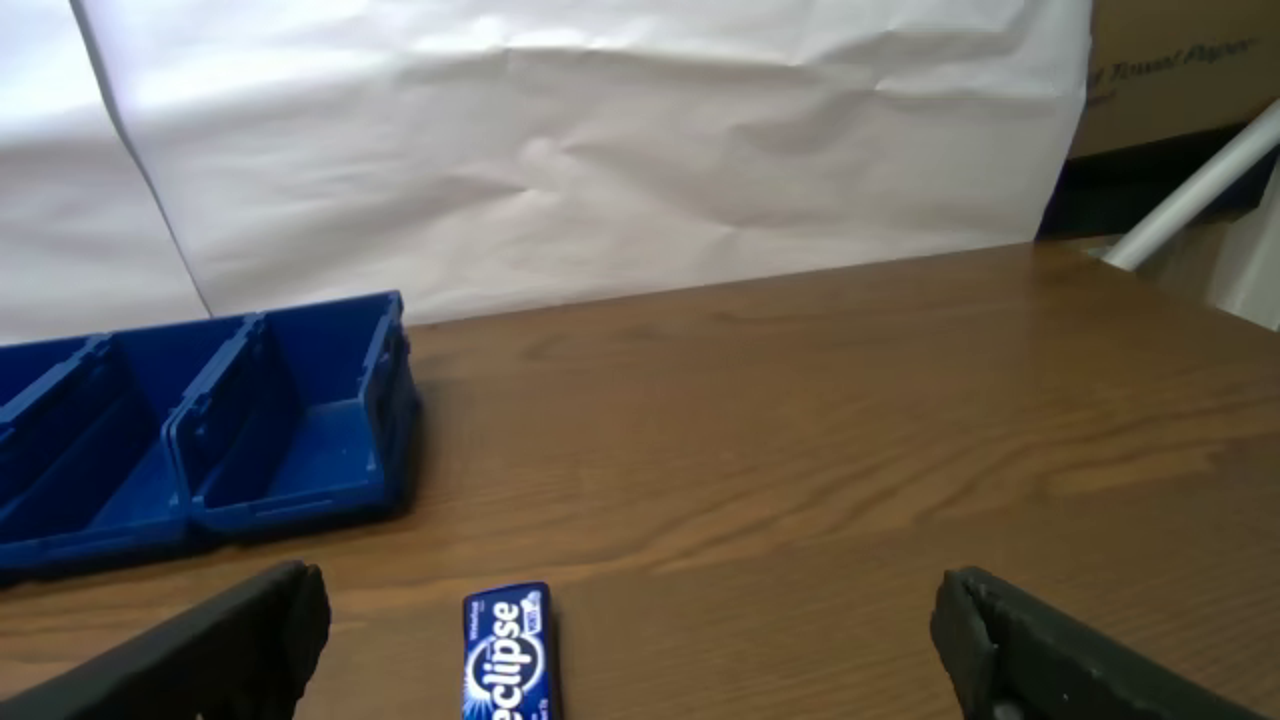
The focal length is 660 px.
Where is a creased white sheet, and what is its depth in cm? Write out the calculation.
Pixel: (495, 157)
Endpoints: (145, 161), (1061, 161)
Apparent size = 1061 − 145 = 916 px
Physical size ≈ 80.3 cm
Depth = focal length × physical size / apparent size = 660 × 80.3 / 916 = 57.9 cm
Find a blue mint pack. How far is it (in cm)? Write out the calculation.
Pixel: (509, 633)
Endpoints: (467, 651), (553, 651)
Apparent size = 553 − 467 = 86 px
Physical size ≈ 3.5 cm
Depth = focal length × physical size / apparent size = 660 × 3.5 / 86 = 26.9 cm
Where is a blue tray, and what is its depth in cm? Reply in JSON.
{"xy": [225, 423], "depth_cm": 37.3}
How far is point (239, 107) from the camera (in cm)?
48.8
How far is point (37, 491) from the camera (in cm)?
35.7
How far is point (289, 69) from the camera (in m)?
0.482
